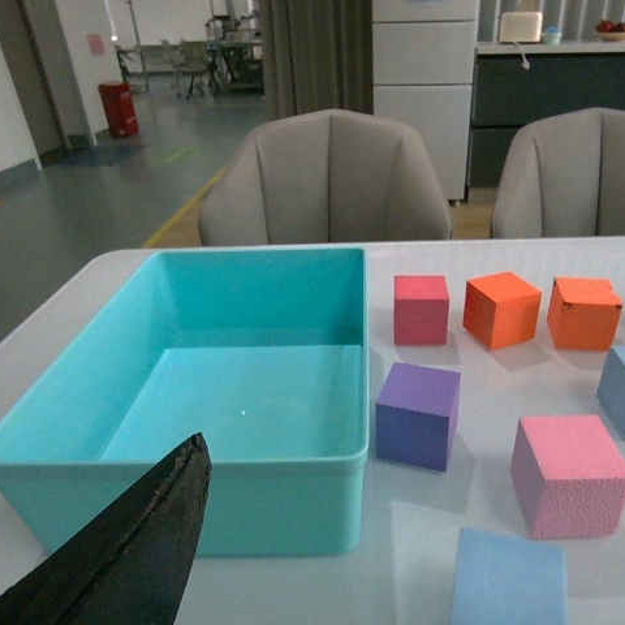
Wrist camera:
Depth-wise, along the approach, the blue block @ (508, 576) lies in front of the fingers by 91 millimetres.
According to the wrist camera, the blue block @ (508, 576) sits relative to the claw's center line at 184 millimetres down.
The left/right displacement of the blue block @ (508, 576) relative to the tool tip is 70 millimetres to the right.
